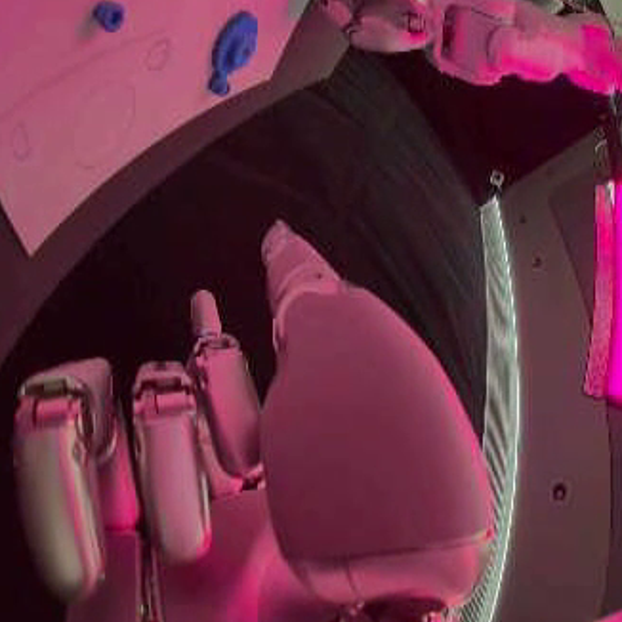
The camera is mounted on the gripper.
Q1. I'd like the distance from the camera to point (x=63, y=277). Use cm. Use a full sentence.
A1. Along the camera's viewing axis, point (x=63, y=277) is 19.1 cm out.

Q2. ok so point (x=212, y=100) and point (x=149, y=79), which one is further away from the camera in this shot
Use a full sentence.
A2. Checking point (x=212, y=100) against point (x=149, y=79), the farther from the camera turns out to be point (x=212, y=100).

Q3. How far off is point (x=79, y=248) from whoever took this picture (cm)? Use a full sentence.
A3. The depth of point (x=79, y=248) is 19.7 cm.

Q4. Depth-wise, point (x=128, y=212) or point (x=115, y=128): which comes first? Use a full sentence.
A4. In this photo, of point (x=128, y=212) and point (x=115, y=128), the one closer to the camera is point (x=115, y=128).

Q5. How far into the scene is point (x=207, y=60), counting from the camera (cm)? Use a full sentence.
A5. Relative to the camera, point (x=207, y=60) sits at a depth of 19.9 cm.

Q6. What's the straight distance from point (x=128, y=212) over to point (x=207, y=60) (cm)? Use a full sentence.
A6. Taking depth into account, point (x=128, y=212) and point (x=207, y=60) are 16.8 cm apart.

